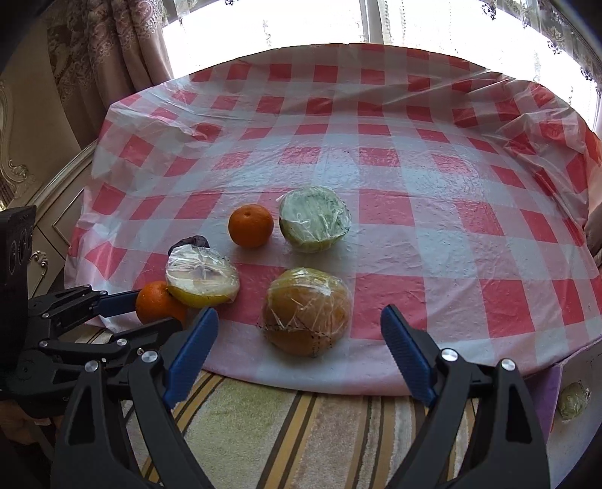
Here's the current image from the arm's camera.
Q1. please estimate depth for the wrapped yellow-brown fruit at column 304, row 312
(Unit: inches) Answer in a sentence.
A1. The wrapped yellow-brown fruit at column 304, row 312 sits 5.3 inches from the camera.

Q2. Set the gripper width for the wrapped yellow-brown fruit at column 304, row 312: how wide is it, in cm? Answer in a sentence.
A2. In reality, the wrapped yellow-brown fruit at column 304, row 312 is 5.7 centimeters wide.

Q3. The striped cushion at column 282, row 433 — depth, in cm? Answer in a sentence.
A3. In camera coordinates, the striped cushion at column 282, row 433 has a depth of 10.0 centimeters.

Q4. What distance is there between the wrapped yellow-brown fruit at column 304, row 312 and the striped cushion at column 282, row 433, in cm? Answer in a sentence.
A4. The vector from the wrapped yellow-brown fruit at column 304, row 312 to the striped cushion at column 282, row 433 has a length of 7.6 centimeters.

